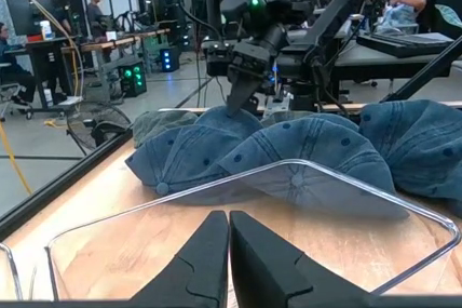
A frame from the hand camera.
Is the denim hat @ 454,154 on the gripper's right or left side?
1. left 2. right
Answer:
2
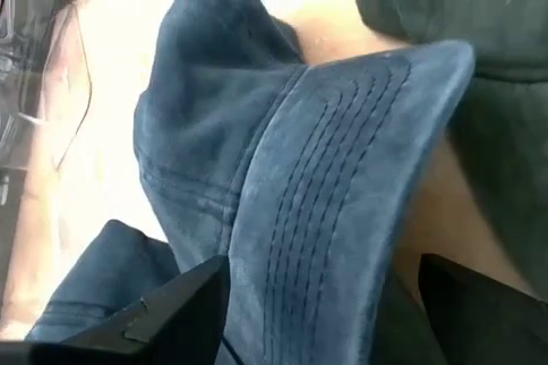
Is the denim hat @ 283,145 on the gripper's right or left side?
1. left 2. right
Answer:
1
